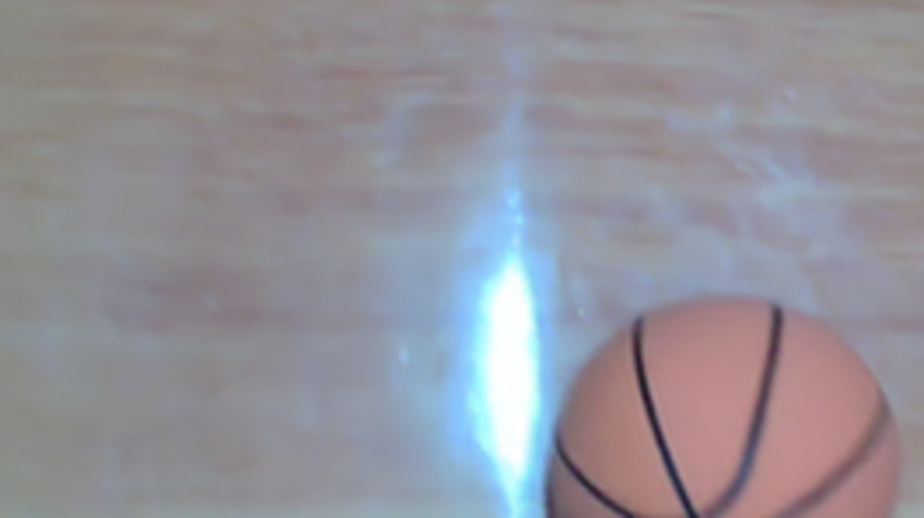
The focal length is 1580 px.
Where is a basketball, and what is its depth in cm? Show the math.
Position in the image: (726, 463)
Edge pixels: (559, 443), (893, 504)
Span in the image = √((893 − 559)² + (504 − 443)²) = 340 px
Real span ≈ 5.6 cm
Distance from the camera = focal length × real span ÷ span in the image = 1580 × 5.6 ÷ 340 = 26.0 cm
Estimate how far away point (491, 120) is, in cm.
31.3
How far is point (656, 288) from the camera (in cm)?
31.1
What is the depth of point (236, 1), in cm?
31.5
